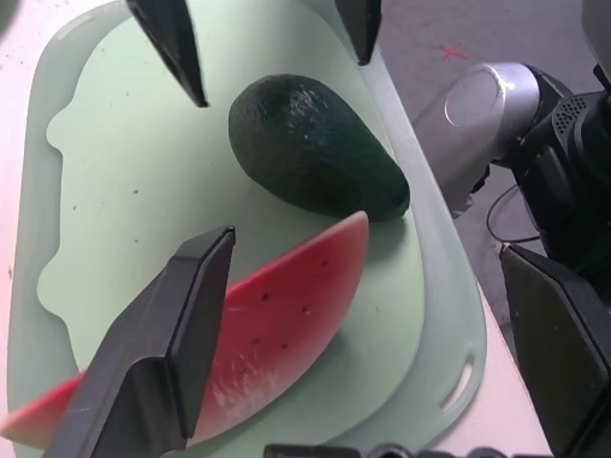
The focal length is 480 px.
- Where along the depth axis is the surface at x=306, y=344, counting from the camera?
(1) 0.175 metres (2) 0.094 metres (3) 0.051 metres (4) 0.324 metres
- 1
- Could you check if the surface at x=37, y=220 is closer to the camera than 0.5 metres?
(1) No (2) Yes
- 2
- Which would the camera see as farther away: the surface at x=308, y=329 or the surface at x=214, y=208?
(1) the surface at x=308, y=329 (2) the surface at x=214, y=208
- 2
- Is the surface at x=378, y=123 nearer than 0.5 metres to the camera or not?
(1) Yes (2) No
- 1
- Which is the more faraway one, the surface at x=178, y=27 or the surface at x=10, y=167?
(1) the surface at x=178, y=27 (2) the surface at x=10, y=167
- 2
